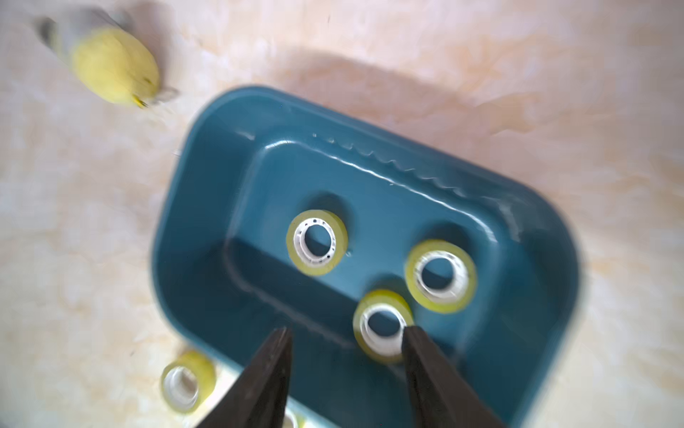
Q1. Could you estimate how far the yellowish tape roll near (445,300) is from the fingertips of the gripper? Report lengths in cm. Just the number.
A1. 11.3

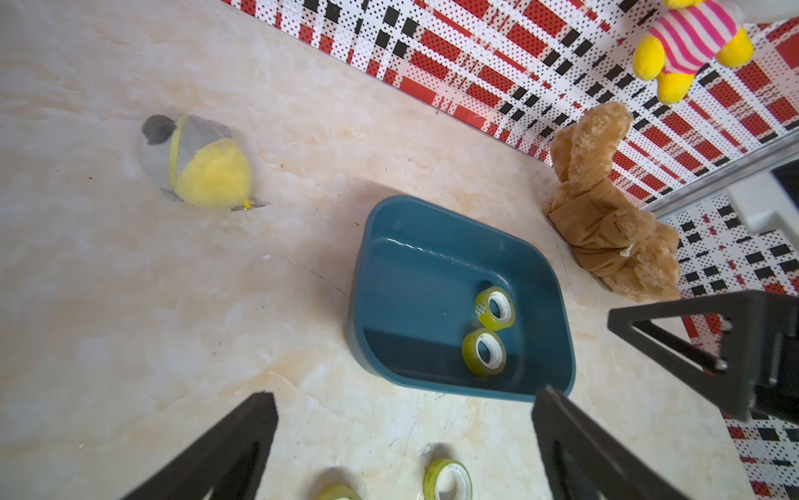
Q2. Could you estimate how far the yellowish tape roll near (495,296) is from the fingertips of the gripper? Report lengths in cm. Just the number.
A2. 28.3

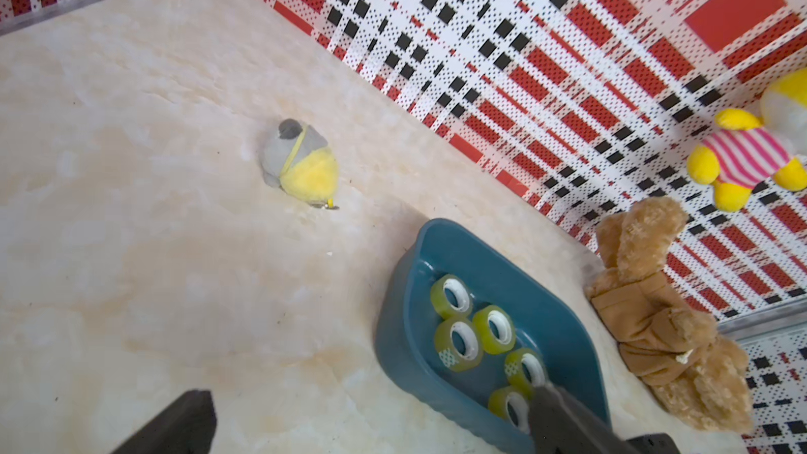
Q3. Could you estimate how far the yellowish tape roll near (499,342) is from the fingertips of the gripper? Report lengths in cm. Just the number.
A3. 32.4

